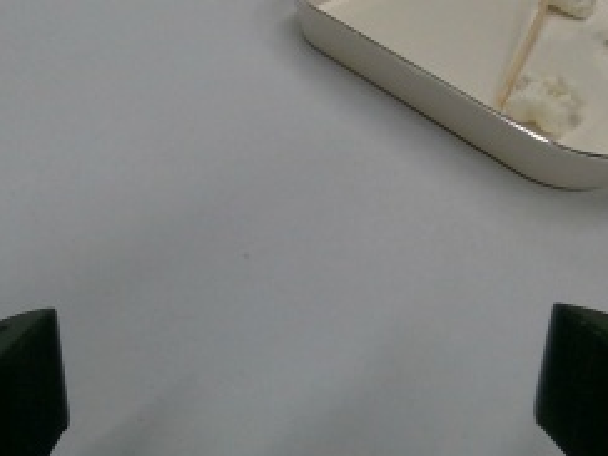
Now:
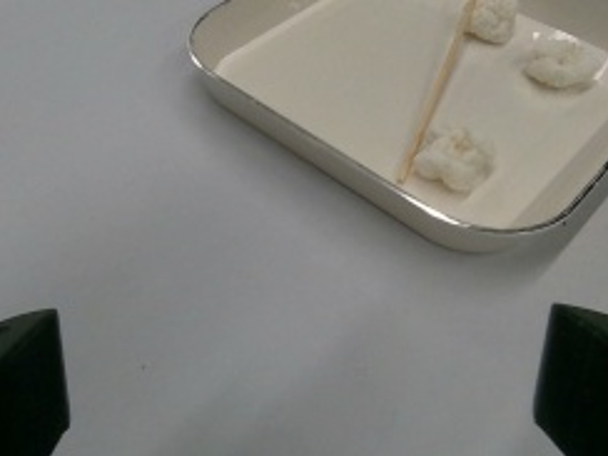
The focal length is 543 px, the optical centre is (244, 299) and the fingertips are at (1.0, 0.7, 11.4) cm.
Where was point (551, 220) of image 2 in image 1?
out of view
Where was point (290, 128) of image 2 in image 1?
[392, 58]
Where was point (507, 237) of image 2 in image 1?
out of view
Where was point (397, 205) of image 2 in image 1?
[497, 132]
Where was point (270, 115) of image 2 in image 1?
[372, 47]
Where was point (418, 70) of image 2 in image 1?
[505, 32]
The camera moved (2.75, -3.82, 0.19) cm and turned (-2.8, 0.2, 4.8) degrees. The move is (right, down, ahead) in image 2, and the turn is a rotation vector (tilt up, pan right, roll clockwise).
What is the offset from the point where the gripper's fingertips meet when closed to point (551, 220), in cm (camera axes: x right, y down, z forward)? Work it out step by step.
In image 1: out of view, so can't triangulate
Depth ≈ 15.3 cm
Right of the camera = (x - centre x) × depth / focal length = (551 - 244) × 15.3 / 543 = 8.7 cm
Down from the camera = (y - centre y) × depth / focal length = (220 - 299) × 15.3 / 543 = -2.2 cm
From the fingertips = (right, down, depth) - fingertips = (8.7, -2.2, 15.3) - (1.0, 0.7, 11.4) = (7.7, -2.9, 3.9) cm
Between the fingers? no
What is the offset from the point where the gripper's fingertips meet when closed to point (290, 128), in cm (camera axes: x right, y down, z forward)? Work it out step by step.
In image 1: (392, 58)
Lens distortion: small
With the camera's turn undone = (392, 58) rotated by (2.8, -0.2, -4.8) degrees = (371, 14)
Disparity in y = 14 - 128 = -114 px
Pixels from centre = 14 - 299 = -285 px
Depth = (focal length × move down - pixels from centre × move ahead) / disparity = (543 × (-3.82) - (-285) × 0.19) / (-114) = (-2074.26 - (-54.15)) / (-114) = -2020.11 / (-114) = 17.7 cm
Right of the camera = (x - centre x) × depth / focal length = (290 - 244) × 17.7 / 543 = 1.5 cm
Down from the camera = (y - centre y) × depth / focal length = (128 - 299) × 17.7 / 543 = -5.6 cm
From the fingertips = (right, down, depth) - fingertips = (1.5, -5.6, 17.7) - (1.0, 0.7, 11.4) = (0.5, -6.3, 6.3) cm
Between the fingers? no
